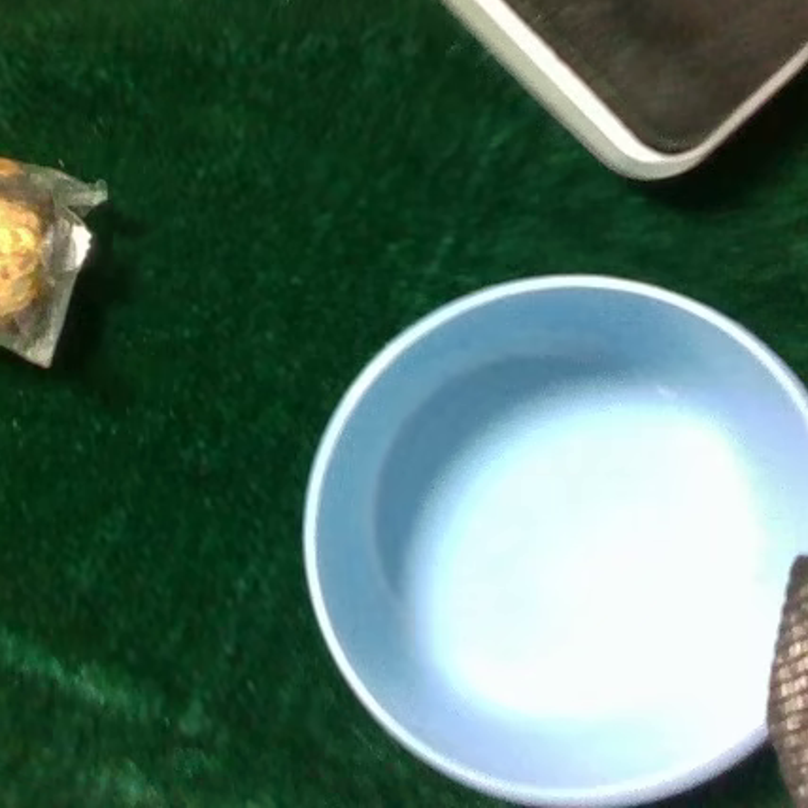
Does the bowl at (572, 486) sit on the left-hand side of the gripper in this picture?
Nope
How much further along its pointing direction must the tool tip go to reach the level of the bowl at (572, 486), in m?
0.159 m
